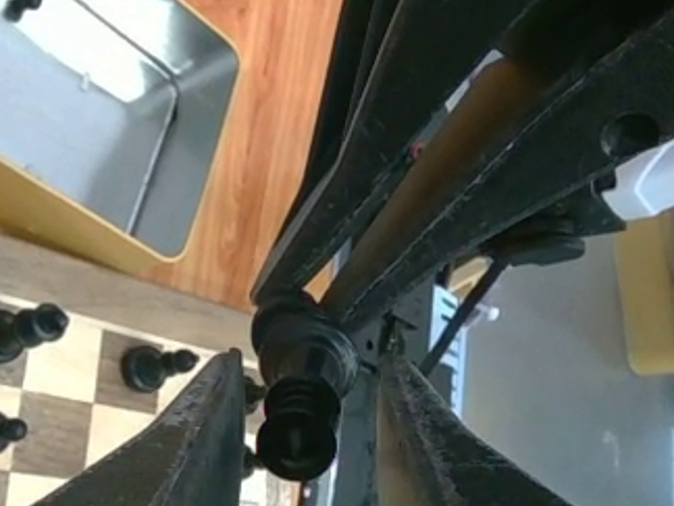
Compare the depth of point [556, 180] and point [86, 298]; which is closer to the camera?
Point [556, 180].
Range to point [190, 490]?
8.8 cm.
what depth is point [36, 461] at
32.5 cm.
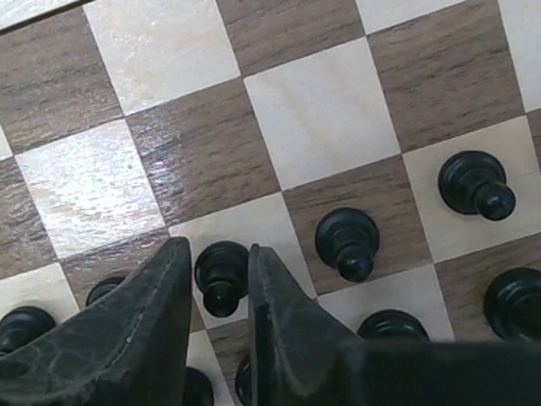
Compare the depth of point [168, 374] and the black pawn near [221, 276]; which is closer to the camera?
Point [168, 374].
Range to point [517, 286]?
15.6 cm.
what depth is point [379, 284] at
16.2 cm.
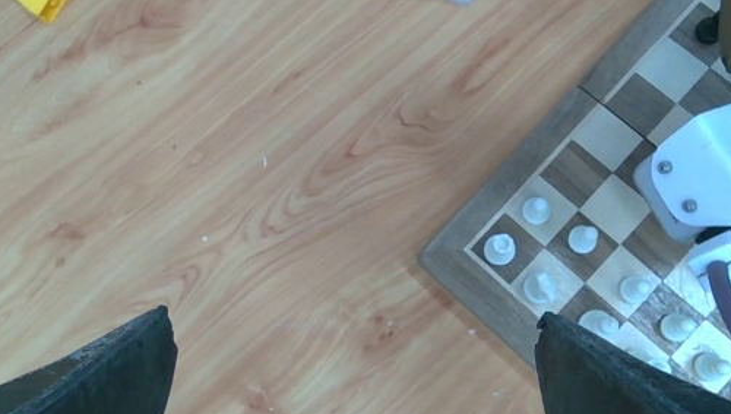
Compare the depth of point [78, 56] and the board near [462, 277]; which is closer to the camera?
The board near [462, 277].
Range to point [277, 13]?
44.8 cm.
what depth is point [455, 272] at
37.1 cm.
